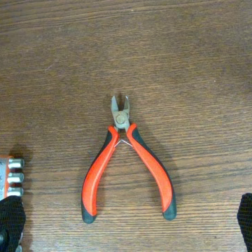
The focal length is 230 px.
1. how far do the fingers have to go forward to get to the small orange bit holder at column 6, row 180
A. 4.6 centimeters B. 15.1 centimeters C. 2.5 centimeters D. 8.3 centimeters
D
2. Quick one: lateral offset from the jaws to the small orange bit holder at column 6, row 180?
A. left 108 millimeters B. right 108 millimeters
A
